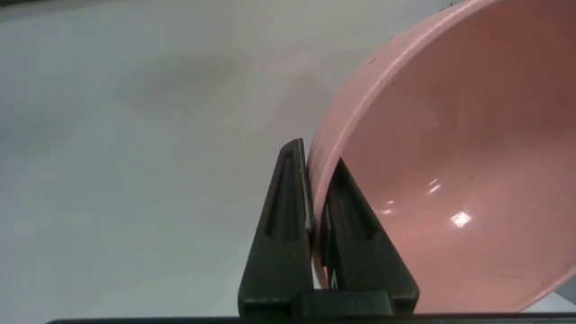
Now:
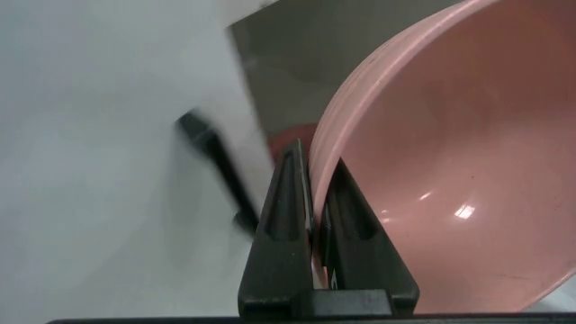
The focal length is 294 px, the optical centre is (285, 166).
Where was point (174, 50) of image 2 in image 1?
[385, 33]
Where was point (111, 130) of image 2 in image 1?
[338, 72]
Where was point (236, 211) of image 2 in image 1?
hidden
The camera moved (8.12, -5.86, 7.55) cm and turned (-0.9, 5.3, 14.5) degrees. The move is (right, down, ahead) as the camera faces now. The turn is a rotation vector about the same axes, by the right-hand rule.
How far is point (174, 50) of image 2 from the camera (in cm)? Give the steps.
Match in image 1: (385, 33)
Lens distortion: small
With the camera's turn undone = (385, 33) rotated by (0.9, -5.3, -14.5) degrees = (320, 13)
Shift in x = 320 − 174 = 146 px
Pixels from centre = 320 − 285 = 35 px
Depth = (focal length × move right − pixels from centre × move ahead) / shift = (294 × 8.12 − 35 × 7.55) / 146 = (2387.28 − 264.25) / 146 = 2123.03 / 146 = 14.5 cm
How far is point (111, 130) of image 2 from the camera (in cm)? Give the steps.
Match in image 1: (338, 72)
Lens distortion: small
With the camera's turn undone = (338, 72) rotated by (0.9, -5.3, -14.5) degrees = (285, 61)
Shift in x = 285 − 111 = 174 px
Pixels from centre = 285 − 285 = 0 px
Depth = (focal length × move right − pixels from centre × move ahead) / shift = (294 × 8.12 − 0 × 7.55) / 174 = (2387.28 − 0) / 174 = 2387.28 / 174 = 13.7 cm
